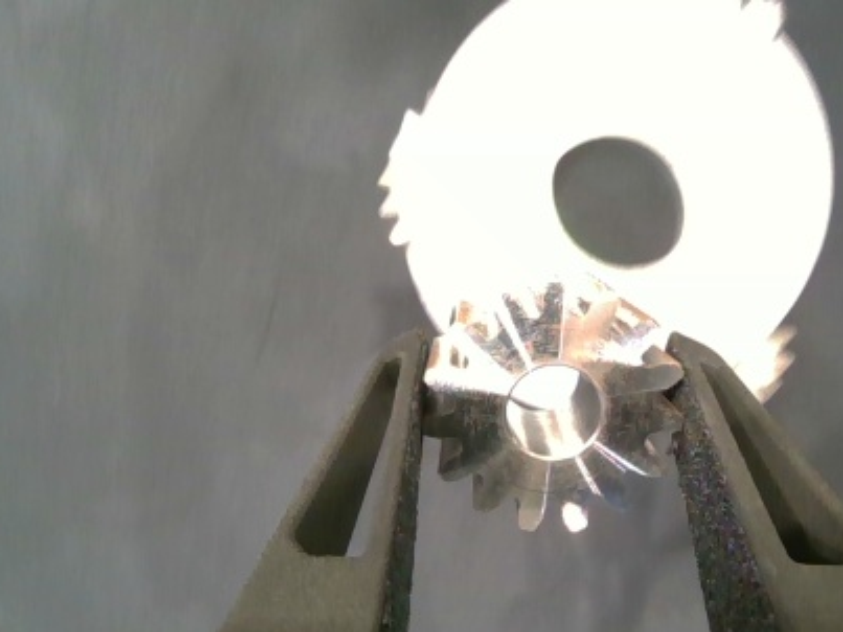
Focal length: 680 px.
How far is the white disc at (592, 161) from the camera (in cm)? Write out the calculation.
Real span ≈ 14.8 cm
Endpoints: (399, 138), (831, 191)
Apparent span = √((831 - 399)² + (191 - 138)²) = 435 px
Depth = focal length · real span / apparent span = 680 · 14.8 / 435 = 23.1 cm
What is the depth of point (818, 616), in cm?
7.1
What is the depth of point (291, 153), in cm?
22.2
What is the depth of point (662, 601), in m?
0.256
